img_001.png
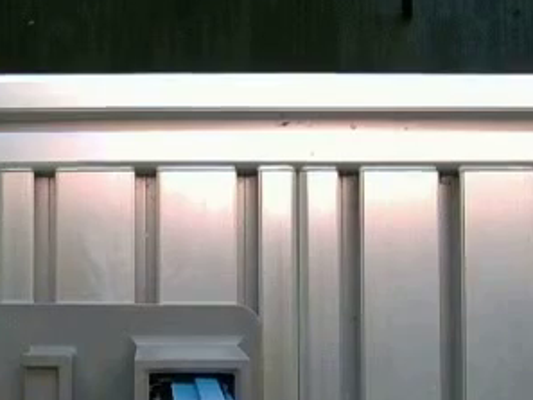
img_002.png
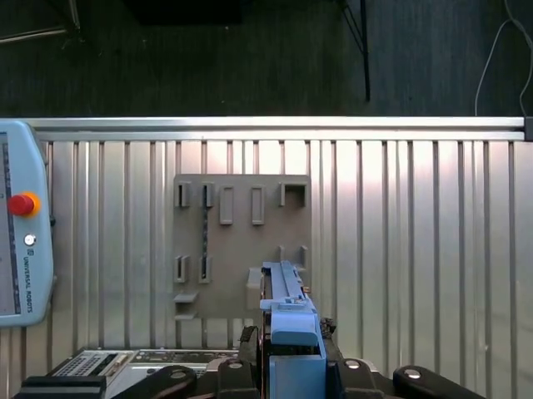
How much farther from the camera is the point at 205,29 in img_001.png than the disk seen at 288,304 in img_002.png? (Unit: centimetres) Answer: 97.5 centimeters
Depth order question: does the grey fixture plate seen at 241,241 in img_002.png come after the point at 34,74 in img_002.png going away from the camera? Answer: No
